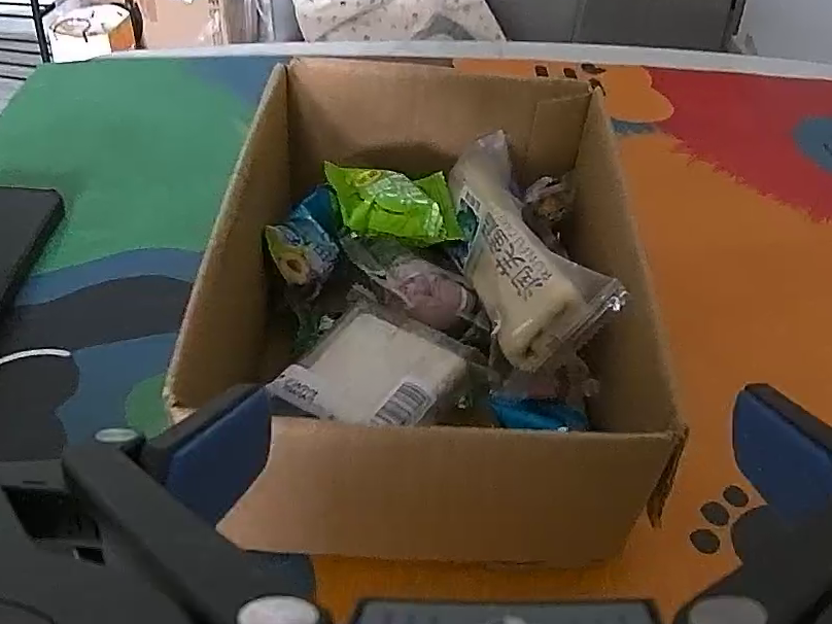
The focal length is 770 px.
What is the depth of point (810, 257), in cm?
44.3
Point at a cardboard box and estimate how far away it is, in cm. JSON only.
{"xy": [447, 494], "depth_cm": 22.9}
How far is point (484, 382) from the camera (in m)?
0.296
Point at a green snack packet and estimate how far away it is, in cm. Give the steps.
Position in the image: (378, 202)
Endpoints: (390, 236), (396, 173)
Apparent size = √((396 - 390)² + (236 - 173)²) = 63 px
Physical size ≈ 2.7 cm
Depth = focal length × physical size / apparent size = 770 × 2.7 / 63 = 33.0 cm
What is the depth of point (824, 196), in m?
0.496
